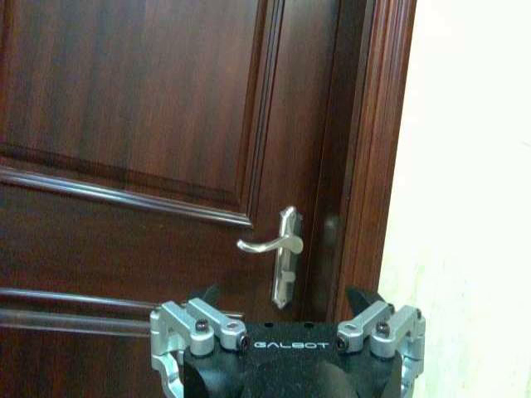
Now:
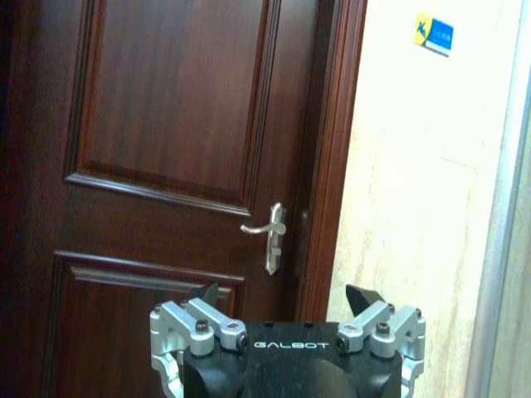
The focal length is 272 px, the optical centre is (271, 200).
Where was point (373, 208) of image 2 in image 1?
[430, 215]
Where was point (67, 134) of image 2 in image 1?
out of view
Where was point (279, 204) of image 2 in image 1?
[292, 208]
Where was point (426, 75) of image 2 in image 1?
[506, 23]
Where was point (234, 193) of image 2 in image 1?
[228, 194]
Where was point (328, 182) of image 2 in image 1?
[369, 176]
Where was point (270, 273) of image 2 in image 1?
[280, 306]
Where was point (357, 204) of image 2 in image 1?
[407, 209]
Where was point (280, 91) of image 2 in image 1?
[293, 48]
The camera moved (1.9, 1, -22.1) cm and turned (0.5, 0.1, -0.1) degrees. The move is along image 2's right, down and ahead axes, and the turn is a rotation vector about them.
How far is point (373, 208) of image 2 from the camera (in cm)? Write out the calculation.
Match in image 1: (430, 215)
Lens distortion: small
With the camera's turn undone = (430, 215) rotated by (-0.5, -0.1, 0.1) degrees = (429, 218)
Shift in x = 429 − 373 = 56 px
Pixels from centre = 429 − 271 = 158 px
Depth = (focal length × move right − pixels from centre × move ahead) / shift = (272 × 1.9 − 158 × (-22.1)) / 56 = (516.8 − (-3491.8)) / 56 = 4008.6 / 56 = 71.6 cm
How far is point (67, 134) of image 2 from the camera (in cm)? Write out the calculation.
Match in image 1: out of view, so can't triangulate
Depth ≈ 63.5 cm
